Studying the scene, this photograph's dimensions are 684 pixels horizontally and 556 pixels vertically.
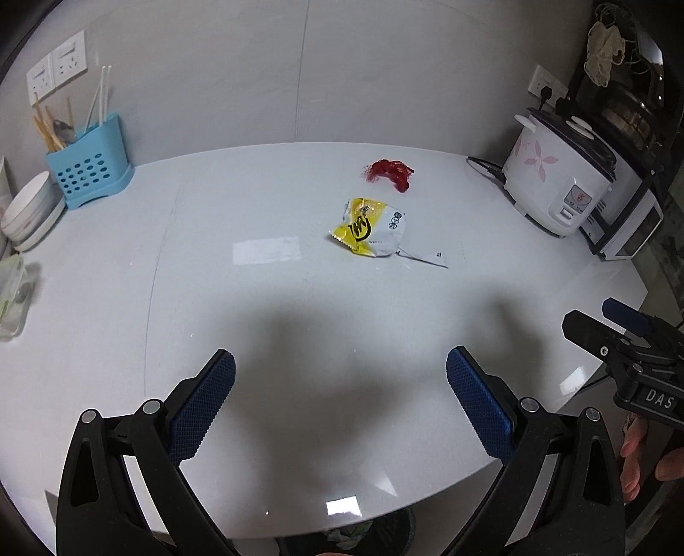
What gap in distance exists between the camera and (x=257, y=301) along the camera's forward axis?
0.250 meters

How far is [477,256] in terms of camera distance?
33.6 cm

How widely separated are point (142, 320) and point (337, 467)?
233 millimetres

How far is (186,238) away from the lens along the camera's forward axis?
282 millimetres

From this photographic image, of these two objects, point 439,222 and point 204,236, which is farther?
point 439,222

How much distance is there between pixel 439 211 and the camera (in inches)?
15.03

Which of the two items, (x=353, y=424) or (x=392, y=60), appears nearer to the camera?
(x=353, y=424)

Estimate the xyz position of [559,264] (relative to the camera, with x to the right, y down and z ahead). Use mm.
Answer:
(422, -32, 373)

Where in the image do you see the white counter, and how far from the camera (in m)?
[128,300], 0.223 m

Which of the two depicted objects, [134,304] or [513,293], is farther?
[513,293]

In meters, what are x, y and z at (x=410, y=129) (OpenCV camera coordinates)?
(0.147, -0.313, 0.465)

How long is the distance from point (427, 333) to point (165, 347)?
0.857 ft

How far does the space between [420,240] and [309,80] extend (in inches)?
12.65

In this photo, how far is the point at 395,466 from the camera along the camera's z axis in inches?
7.02

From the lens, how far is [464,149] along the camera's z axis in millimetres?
524

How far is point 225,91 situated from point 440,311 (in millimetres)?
457

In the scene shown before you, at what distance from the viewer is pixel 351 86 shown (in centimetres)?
36.8

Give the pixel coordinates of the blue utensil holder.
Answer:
(89, 171)

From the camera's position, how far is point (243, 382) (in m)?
0.204
